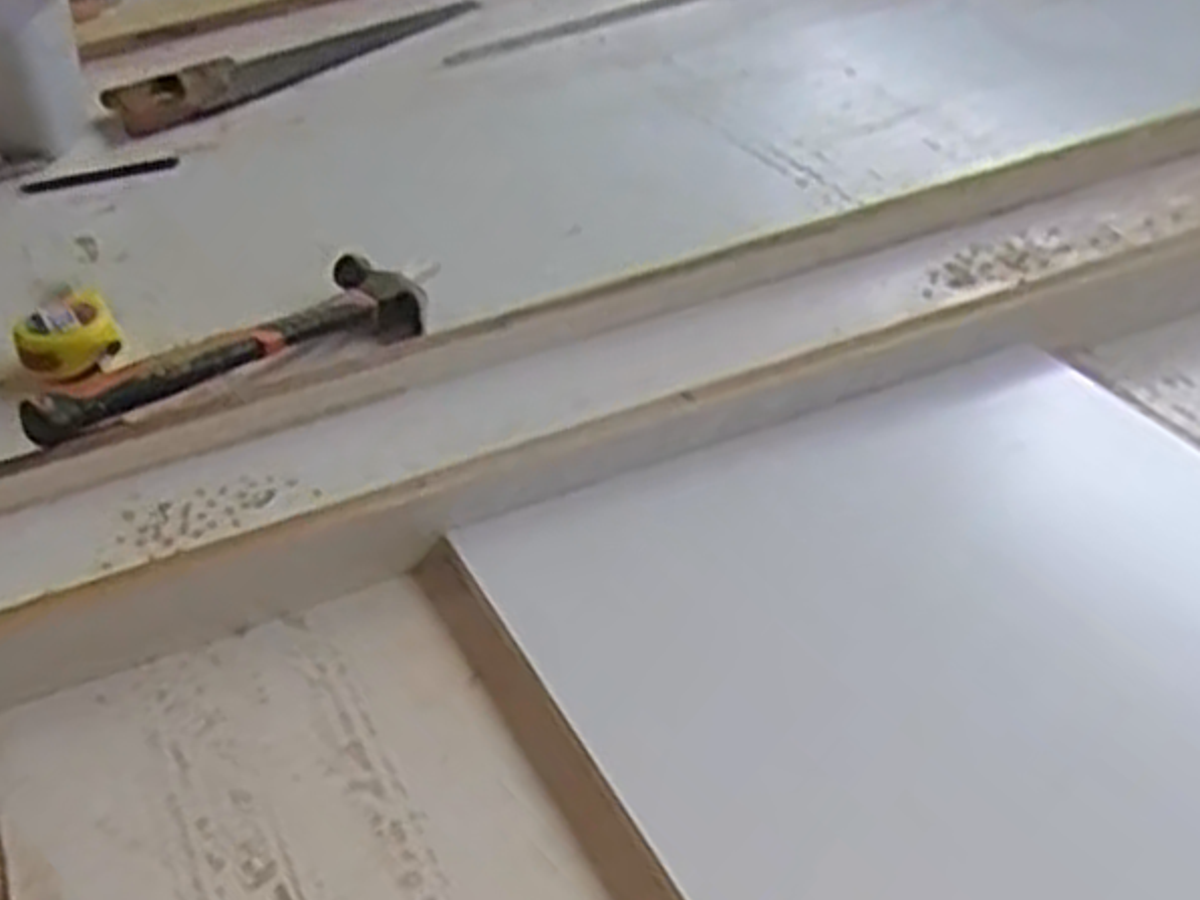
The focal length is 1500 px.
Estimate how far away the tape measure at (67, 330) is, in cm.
97.8
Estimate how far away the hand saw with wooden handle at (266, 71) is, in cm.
142.4
